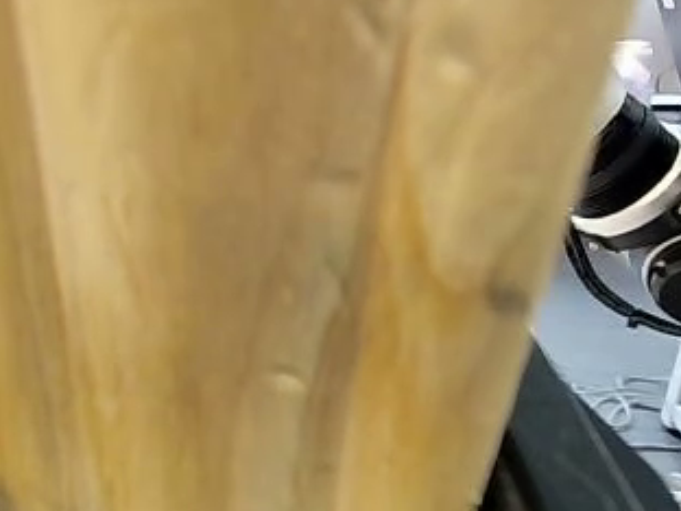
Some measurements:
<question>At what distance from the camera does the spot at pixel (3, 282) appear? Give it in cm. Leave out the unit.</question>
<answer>5.2</answer>
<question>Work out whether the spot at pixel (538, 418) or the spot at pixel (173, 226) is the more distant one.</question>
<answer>spot at pixel (538, 418)</answer>
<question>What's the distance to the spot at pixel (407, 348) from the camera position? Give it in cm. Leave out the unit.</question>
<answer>5.7</answer>
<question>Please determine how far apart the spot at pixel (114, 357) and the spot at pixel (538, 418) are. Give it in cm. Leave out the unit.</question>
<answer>4.5</answer>
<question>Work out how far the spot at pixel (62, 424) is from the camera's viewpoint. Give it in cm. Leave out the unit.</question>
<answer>5.8</answer>
